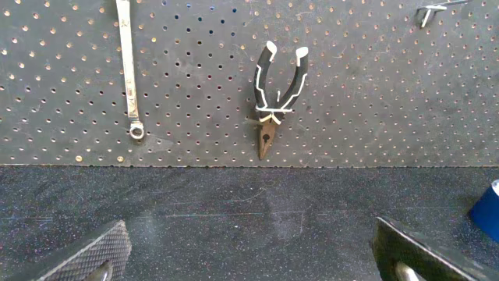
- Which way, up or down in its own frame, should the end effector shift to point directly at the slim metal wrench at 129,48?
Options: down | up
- up
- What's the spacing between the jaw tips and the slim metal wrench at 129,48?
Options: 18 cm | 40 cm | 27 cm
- 27 cm
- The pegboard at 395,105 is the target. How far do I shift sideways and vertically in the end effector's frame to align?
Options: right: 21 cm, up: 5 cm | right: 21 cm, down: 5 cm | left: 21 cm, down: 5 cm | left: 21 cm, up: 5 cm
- right: 21 cm, down: 5 cm
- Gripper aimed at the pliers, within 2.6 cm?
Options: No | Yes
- No
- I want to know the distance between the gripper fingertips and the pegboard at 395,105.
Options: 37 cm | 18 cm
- 37 cm
